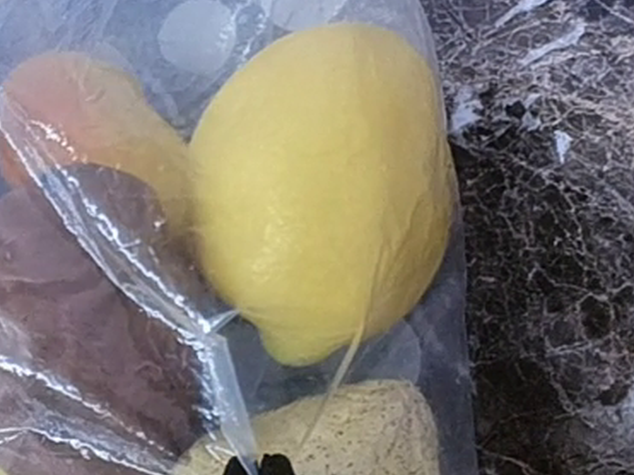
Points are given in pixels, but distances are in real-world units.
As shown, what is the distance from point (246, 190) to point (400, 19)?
0.09 meters

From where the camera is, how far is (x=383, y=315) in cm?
13.2

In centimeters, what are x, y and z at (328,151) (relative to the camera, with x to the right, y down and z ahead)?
(0.3, -1.9, 12.5)

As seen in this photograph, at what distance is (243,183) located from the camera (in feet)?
0.42

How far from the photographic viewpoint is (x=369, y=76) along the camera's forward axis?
13.0 cm

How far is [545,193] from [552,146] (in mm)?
14

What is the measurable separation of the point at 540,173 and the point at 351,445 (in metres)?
0.09

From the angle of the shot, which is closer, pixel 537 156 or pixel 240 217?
pixel 240 217

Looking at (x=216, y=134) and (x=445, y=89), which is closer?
(x=216, y=134)

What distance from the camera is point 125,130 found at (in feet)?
0.54

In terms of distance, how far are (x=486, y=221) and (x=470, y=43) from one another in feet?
0.19

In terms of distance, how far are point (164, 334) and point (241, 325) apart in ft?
0.10

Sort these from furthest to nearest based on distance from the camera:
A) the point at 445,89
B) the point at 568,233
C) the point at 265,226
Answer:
1. the point at 445,89
2. the point at 568,233
3. the point at 265,226

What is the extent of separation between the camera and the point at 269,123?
13.0cm

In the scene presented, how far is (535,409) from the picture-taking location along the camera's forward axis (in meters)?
0.14

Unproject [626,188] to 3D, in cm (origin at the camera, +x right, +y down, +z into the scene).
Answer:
(8.4, -1.1, 14.3)

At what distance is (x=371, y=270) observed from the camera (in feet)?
0.41

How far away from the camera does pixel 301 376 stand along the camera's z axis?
136mm

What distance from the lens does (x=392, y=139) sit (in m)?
0.13

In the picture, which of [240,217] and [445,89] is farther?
[445,89]

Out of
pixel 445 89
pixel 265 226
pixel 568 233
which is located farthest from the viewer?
pixel 445 89

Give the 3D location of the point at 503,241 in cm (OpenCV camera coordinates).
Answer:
(5.1, 0.2, 15.6)
